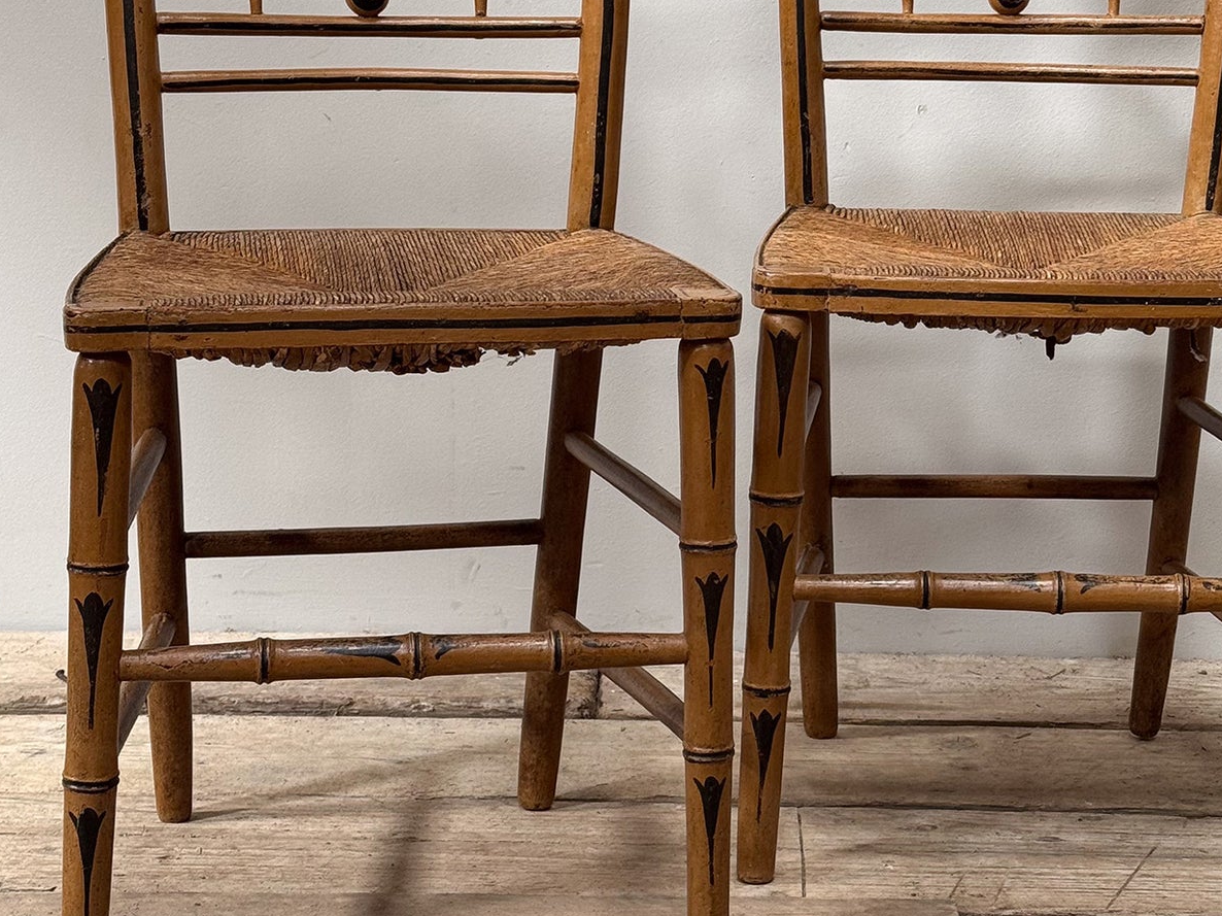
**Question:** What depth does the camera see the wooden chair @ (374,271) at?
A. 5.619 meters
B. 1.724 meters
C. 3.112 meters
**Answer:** B

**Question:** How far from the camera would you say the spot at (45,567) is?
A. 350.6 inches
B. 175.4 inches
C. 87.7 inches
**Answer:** C

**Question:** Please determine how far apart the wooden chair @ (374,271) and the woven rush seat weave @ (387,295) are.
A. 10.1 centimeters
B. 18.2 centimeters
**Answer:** A

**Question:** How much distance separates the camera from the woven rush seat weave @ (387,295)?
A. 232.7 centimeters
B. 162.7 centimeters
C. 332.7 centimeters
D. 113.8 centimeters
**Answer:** B

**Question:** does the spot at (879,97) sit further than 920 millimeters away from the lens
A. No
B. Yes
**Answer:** B

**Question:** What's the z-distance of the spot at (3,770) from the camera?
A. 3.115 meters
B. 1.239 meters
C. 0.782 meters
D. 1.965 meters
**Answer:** D

